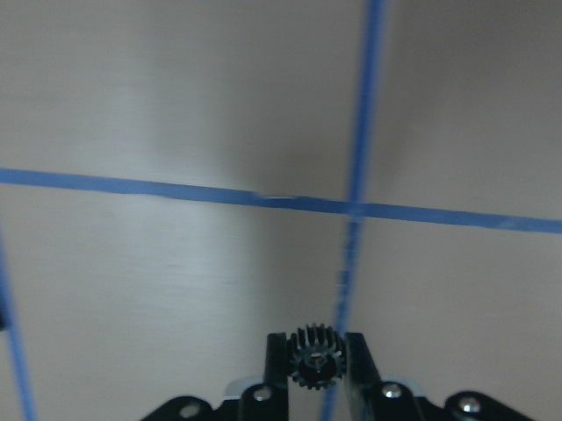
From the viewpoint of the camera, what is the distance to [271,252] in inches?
11.10

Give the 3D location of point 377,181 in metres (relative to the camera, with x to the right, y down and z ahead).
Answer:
(0.061, -0.020, 0.264)

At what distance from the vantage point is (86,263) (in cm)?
28.4

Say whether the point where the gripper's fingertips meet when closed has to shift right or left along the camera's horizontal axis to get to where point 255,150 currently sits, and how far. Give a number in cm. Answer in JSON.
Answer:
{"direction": "left", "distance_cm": 3.0}

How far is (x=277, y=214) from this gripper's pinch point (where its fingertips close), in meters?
0.13

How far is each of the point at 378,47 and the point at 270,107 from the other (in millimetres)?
72

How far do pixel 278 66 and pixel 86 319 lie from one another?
0.745 feet

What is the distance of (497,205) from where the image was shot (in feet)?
0.89

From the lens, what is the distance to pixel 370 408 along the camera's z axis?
106 mm

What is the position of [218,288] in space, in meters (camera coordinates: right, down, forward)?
(-0.047, 0.055, 0.292)

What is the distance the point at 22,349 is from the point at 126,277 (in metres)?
0.11

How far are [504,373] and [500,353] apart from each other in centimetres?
2.1

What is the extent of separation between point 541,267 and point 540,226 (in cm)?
3.3

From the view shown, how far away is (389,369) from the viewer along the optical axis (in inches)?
12.64

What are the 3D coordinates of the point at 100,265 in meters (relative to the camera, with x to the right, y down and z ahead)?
(-0.128, 0.037, 0.284)

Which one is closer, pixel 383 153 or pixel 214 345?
pixel 383 153

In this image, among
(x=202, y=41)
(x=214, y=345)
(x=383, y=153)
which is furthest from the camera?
(x=214, y=345)

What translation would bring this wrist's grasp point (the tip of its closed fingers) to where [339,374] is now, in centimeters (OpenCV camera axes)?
(0.5, -0.8, -3.5)

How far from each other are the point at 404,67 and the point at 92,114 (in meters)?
0.19

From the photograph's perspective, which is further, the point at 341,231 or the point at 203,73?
the point at 341,231

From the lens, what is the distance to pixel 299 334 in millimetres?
152

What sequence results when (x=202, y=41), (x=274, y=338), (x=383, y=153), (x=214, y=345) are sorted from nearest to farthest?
(x=274, y=338)
(x=202, y=41)
(x=383, y=153)
(x=214, y=345)

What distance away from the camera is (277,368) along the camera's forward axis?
127mm

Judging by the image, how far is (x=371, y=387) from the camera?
114 millimetres

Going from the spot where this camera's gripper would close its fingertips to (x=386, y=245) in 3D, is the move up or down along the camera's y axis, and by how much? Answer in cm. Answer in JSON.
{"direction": "up", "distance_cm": 3.5}

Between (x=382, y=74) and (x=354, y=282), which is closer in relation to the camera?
(x=382, y=74)

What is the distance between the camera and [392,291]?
29.5 centimetres
